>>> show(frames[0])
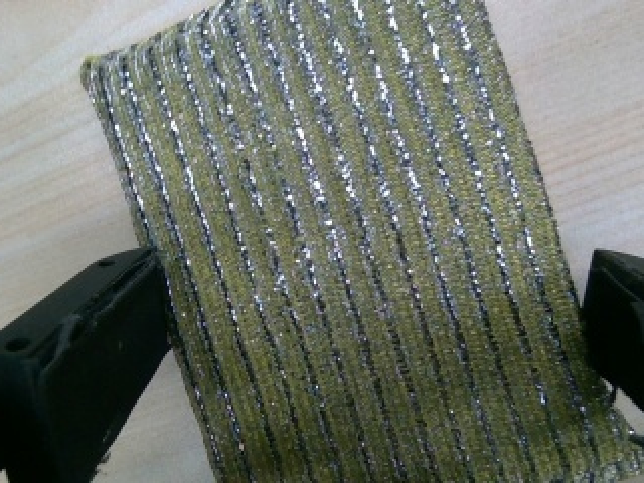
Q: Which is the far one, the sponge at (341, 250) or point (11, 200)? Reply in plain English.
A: Seen from the camera, of the sponge at (341, 250) and point (11, 200) the further one is point (11, 200).
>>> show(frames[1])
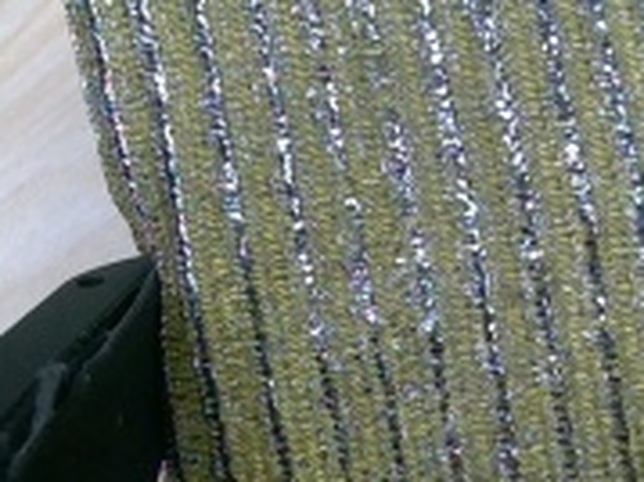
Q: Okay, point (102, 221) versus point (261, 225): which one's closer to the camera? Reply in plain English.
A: Depth-wise, of point (102, 221) and point (261, 225), the nearer is point (261, 225).
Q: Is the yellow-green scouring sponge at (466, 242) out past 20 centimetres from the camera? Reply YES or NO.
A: NO.
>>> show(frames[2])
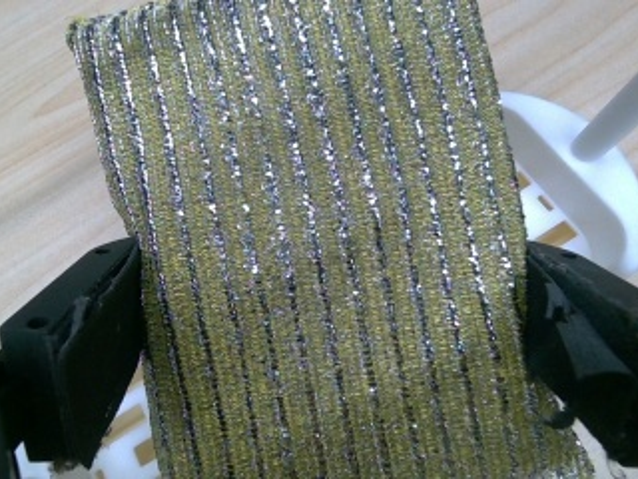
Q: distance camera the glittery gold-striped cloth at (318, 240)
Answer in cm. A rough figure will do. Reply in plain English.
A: From where the picture was taken, the glittery gold-striped cloth at (318, 240) is about 9 centimetres away.
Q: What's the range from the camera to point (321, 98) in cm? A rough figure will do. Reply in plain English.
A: The distance between the lens and point (321, 98) is 9 centimetres.
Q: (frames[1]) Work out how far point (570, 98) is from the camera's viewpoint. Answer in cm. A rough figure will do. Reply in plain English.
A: The camera sees point (570, 98) at a depth of 9 centimetres.
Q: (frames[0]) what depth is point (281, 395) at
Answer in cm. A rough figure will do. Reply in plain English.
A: The depth of point (281, 395) is 9 centimetres.
